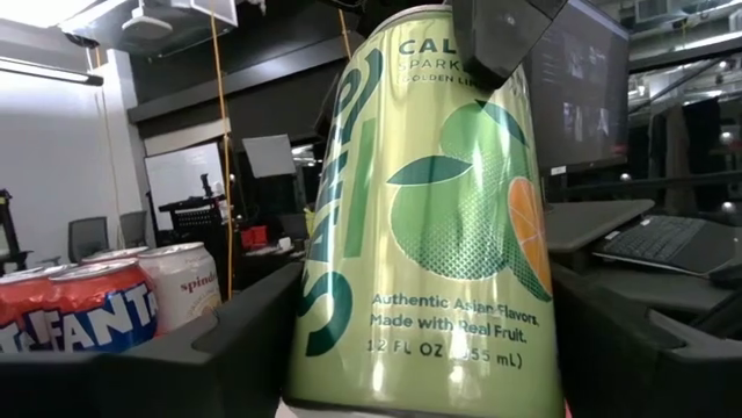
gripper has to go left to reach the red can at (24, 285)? Yes
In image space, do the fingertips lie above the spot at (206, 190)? No
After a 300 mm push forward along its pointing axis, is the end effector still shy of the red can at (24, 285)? No
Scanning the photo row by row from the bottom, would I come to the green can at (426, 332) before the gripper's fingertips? Yes
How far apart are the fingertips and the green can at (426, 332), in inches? ~1.6 in
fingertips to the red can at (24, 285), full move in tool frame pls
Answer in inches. Left: 10.4 in, down: 3.4 in, forward: 5.5 in
